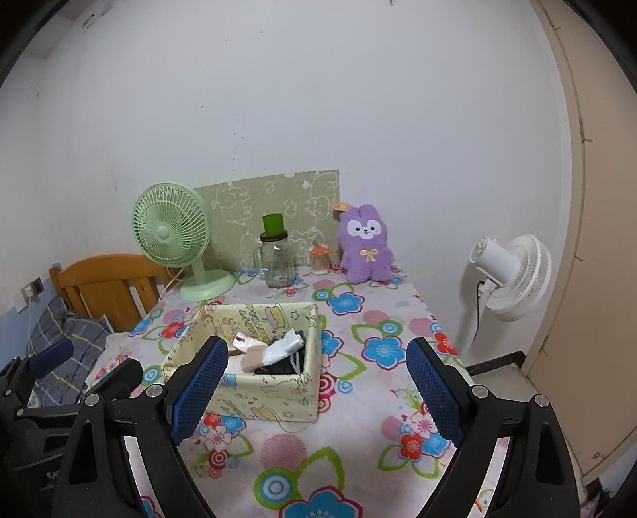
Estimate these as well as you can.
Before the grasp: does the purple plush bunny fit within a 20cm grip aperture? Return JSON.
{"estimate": true}
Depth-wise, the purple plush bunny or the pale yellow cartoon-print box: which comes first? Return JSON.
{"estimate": "pale yellow cartoon-print box"}
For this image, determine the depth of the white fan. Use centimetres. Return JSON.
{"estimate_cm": 54.8}
